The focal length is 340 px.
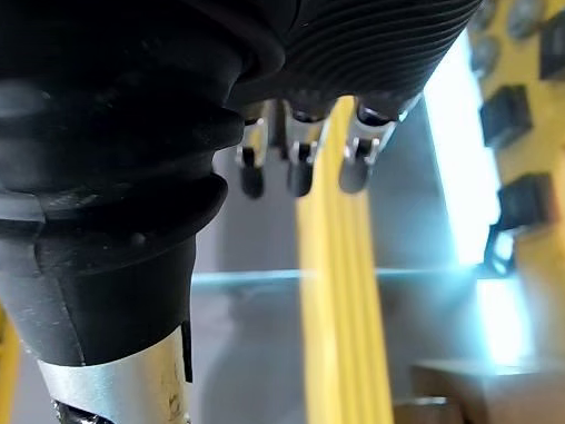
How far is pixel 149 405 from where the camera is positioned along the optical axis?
6.4 cm

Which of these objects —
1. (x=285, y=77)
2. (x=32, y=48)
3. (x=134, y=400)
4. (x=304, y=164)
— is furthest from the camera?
(x=304, y=164)

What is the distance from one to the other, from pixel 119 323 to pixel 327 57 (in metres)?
0.073

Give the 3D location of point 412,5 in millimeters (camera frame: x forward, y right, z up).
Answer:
(70, 25, 41)

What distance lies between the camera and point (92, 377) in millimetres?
57

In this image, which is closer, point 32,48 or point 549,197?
point 32,48

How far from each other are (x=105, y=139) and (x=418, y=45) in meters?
0.072

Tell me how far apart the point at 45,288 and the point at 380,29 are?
0.266ft

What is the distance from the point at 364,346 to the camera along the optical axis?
1.000 feet

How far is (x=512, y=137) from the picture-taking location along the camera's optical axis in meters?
0.720

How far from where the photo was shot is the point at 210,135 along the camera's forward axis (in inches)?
2.29

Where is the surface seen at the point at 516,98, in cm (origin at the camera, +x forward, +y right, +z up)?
(70.2, 45.3, 21.9)

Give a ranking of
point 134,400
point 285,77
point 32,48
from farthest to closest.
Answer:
point 285,77 > point 134,400 > point 32,48

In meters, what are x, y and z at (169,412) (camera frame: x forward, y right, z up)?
(0.068, -0.024, -0.043)

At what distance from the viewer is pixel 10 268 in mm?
45

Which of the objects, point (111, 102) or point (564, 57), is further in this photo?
point (564, 57)

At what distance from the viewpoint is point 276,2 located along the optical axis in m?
0.058

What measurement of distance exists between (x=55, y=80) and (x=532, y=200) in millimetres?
773

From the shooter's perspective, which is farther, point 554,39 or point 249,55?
point 554,39

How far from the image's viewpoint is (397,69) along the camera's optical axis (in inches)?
3.48

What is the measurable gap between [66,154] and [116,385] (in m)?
0.043

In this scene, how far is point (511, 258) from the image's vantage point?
2.409 feet

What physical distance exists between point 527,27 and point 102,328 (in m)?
0.861
